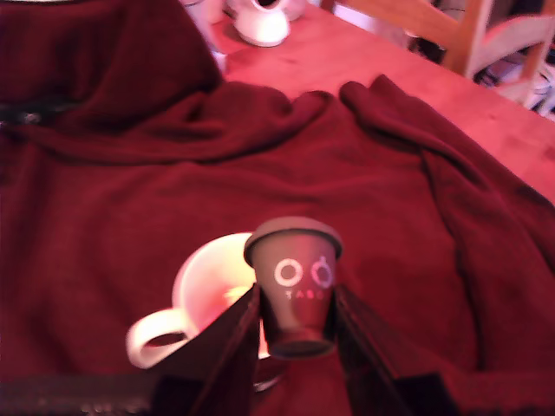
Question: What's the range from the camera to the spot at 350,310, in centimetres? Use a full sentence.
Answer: Along the camera's viewing axis, the spot at 350,310 is 10.7 centimetres out.

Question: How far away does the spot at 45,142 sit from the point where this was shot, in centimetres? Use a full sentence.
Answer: The spot at 45,142 sits 37.1 centimetres from the camera.

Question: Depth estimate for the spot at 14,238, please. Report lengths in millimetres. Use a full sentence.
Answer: The distance between the lens and the spot at 14,238 is 317 millimetres.

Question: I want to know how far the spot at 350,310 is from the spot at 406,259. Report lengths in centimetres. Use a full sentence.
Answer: The spot at 350,310 and the spot at 406,259 sit about 26.0 centimetres from each other.

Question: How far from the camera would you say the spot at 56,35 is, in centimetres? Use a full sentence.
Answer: In this image, the depth of the spot at 56,35 is roughly 35.1 centimetres.

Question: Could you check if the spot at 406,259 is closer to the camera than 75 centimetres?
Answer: Yes

